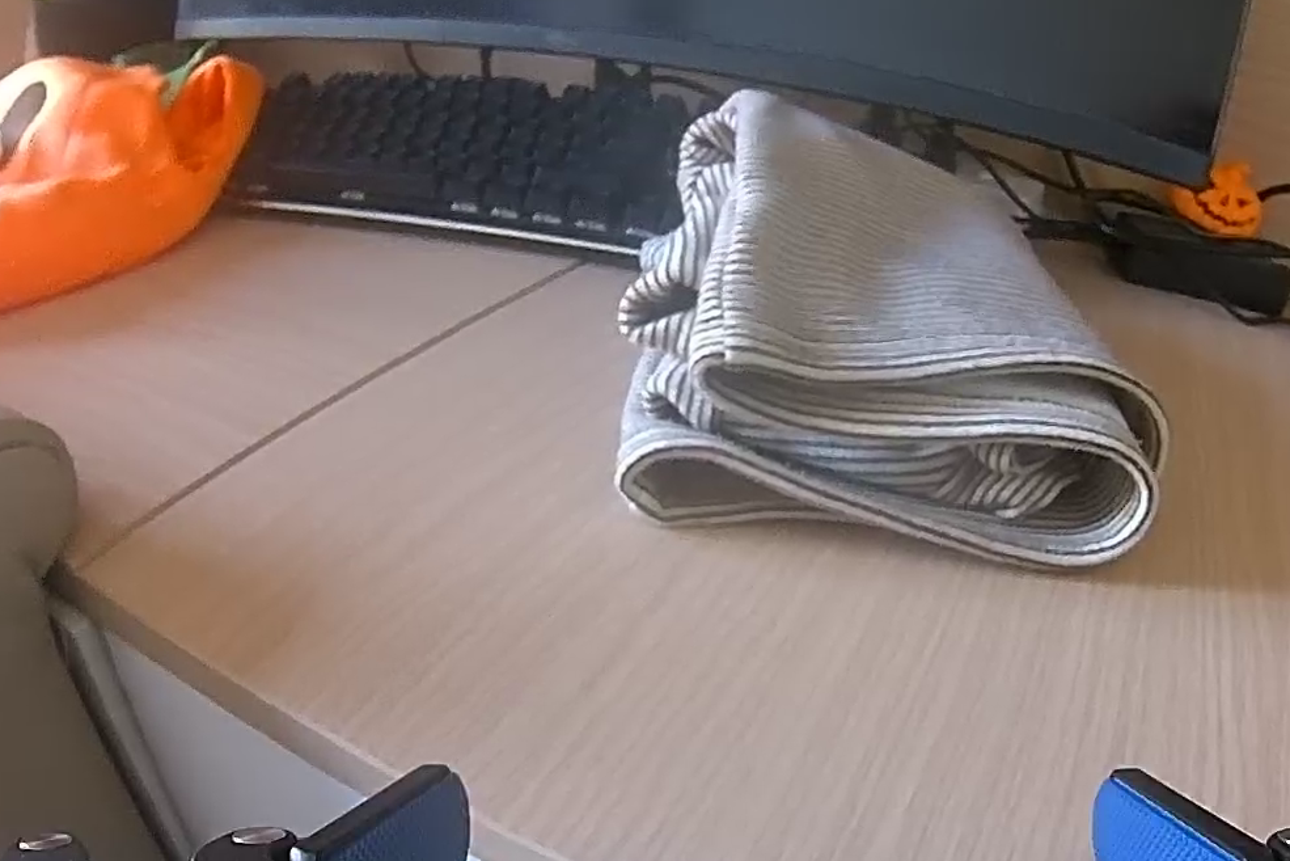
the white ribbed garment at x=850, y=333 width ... 15.1 centimetres
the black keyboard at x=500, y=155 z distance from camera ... 48.0 centimetres
